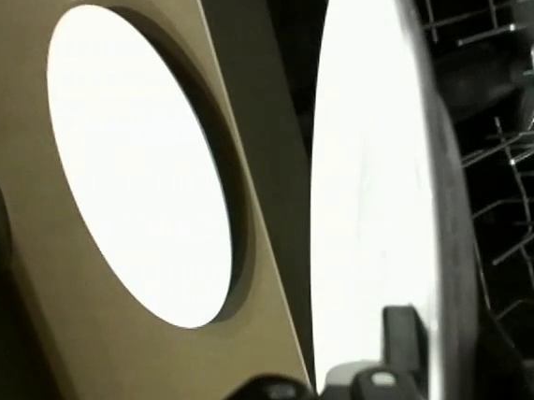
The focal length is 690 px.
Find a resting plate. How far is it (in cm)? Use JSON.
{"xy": [141, 166], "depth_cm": 41.1}
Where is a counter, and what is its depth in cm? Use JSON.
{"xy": [160, 391], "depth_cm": 58.5}
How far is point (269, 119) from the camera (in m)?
0.362
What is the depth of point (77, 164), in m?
0.475
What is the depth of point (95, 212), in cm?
48.4
